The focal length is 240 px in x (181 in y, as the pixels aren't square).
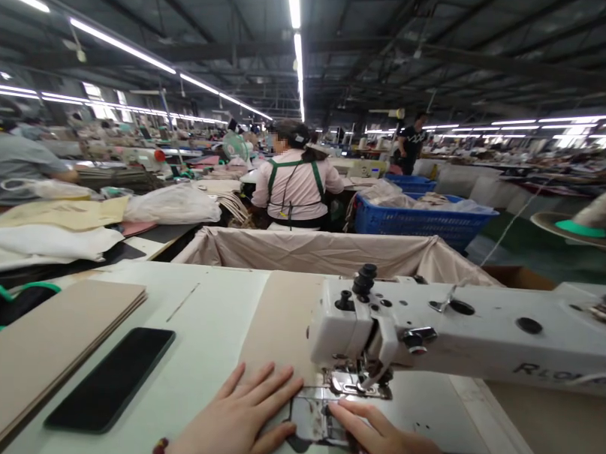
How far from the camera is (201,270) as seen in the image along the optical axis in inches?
22.56

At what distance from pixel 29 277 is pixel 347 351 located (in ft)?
2.563

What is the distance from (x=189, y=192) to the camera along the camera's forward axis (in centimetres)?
95.4

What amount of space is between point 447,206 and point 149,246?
4.833ft

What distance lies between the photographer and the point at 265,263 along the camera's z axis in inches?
39.04

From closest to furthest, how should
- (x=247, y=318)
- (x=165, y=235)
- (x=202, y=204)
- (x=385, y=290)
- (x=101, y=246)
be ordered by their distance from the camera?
(x=385, y=290), (x=247, y=318), (x=101, y=246), (x=165, y=235), (x=202, y=204)

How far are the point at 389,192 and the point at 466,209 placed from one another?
486mm

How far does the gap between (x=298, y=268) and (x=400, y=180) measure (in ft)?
8.048

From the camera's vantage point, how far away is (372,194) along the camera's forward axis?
1.424 metres

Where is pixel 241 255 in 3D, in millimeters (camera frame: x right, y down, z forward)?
(-258, 158, 970)

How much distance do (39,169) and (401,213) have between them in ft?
6.859

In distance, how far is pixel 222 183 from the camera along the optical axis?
59.20 inches

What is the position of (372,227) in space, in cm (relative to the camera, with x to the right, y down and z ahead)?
(40.3, 0.4, 140.3)

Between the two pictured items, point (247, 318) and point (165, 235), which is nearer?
point (247, 318)

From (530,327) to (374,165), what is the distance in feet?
5.722

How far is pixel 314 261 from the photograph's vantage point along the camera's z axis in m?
1.013

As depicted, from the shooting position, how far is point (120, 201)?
2.948 ft

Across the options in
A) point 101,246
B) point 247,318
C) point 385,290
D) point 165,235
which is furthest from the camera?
point 165,235

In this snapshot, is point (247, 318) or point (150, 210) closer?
point (247, 318)

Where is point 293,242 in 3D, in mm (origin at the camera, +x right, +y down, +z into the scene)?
(-42, 86, 969)

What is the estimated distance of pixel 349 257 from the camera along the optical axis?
1.027 meters

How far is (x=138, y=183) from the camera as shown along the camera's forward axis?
108.2 centimetres
